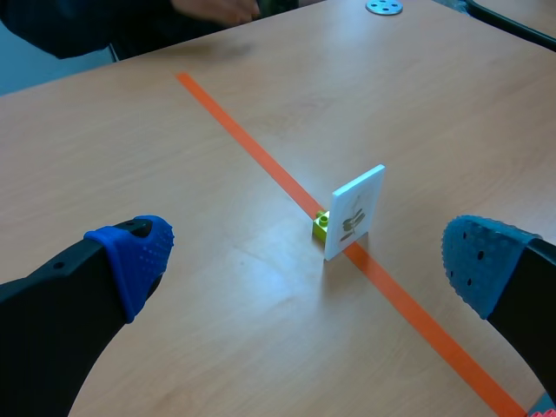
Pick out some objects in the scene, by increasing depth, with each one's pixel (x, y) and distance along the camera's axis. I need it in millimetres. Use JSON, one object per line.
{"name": "orange tape strip", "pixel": [477, 378], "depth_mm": 277}
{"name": "white square card", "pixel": [352, 207], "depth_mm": 301}
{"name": "green toy block", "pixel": [320, 225], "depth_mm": 342}

